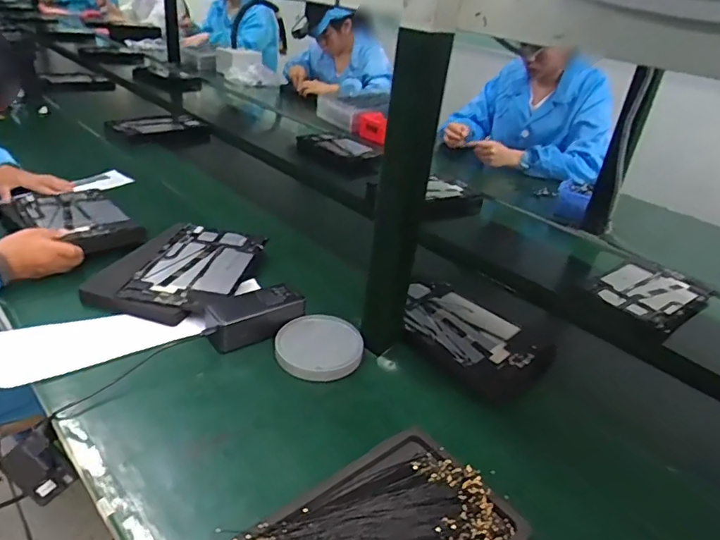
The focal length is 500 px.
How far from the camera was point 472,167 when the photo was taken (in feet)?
4.900

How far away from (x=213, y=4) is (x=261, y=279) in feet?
7.255

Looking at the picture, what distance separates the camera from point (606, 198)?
1.042 meters

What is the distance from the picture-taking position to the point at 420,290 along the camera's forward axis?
799mm

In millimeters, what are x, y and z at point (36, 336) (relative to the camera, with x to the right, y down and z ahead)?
(-398, 82, 621)

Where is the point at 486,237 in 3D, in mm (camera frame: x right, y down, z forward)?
(282, -73, 1127)

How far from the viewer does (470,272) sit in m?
0.896

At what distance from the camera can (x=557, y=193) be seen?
1263 millimetres

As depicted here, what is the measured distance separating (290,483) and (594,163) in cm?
121.4

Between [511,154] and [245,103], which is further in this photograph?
[245,103]

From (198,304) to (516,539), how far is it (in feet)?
1.534

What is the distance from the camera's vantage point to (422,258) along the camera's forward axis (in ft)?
2.777

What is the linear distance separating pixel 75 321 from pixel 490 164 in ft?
3.824

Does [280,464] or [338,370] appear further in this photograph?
[338,370]

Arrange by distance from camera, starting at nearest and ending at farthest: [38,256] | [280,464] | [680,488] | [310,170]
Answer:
[280,464], [680,488], [38,256], [310,170]

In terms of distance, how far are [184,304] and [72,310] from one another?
151 millimetres

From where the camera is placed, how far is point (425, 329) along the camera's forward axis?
28.00 inches

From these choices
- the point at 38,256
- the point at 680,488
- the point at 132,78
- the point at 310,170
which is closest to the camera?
the point at 680,488

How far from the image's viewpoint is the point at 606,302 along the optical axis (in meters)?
0.853

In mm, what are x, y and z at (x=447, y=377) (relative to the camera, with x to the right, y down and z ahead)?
(112, 138, 650)

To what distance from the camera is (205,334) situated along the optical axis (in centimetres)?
63.6

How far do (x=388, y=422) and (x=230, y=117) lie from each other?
2.258 metres

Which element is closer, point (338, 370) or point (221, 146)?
point (338, 370)
